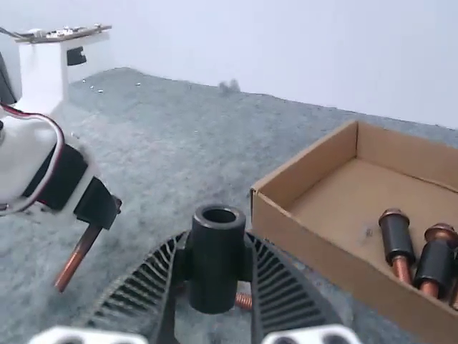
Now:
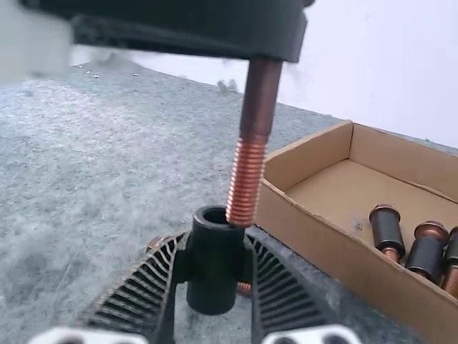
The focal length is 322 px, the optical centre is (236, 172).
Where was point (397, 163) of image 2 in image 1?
[405, 160]
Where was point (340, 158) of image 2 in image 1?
[347, 157]
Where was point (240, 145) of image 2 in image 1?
moved
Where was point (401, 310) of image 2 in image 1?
[412, 323]
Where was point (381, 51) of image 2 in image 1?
[382, 39]
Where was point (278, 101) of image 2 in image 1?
[282, 98]
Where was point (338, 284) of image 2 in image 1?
[350, 298]
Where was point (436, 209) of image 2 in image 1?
[446, 206]
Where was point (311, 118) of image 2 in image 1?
[316, 113]
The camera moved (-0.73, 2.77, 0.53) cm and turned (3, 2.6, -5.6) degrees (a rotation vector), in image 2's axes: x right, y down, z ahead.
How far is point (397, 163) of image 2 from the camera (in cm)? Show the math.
In image 1: (405, 160)
Lens distortion: small
With the camera's turn undone = (405, 160) rotated by (-3, -2.6, 5.6) degrees = (386, 192)
Shift in y = 192 - 163 = 29 px
Pixels from centre = 192 - 172 = 20 px
Depth = (focal length × move down - pixels from centre × move ahead) / shift = (322 × 2.77 - 20 × 0.53) / 29 = (891.94 - 10.6) / 29 = 881.34 / 29 = 30.4 cm
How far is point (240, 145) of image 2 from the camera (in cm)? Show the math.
In image 1: it moved, so can't triangulate
Depth ≈ 8.9 cm
